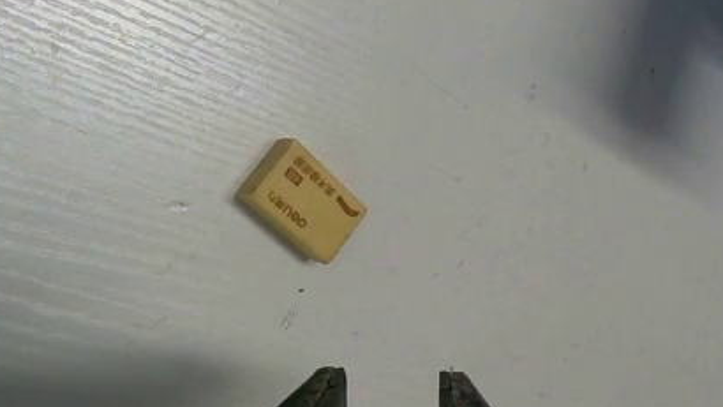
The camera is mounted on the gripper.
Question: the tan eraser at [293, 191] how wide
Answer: Somewhere near 0.023 meters.

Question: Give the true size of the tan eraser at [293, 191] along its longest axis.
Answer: 0.034 meters or so.

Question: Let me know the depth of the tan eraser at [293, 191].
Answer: 0.199 meters or so.

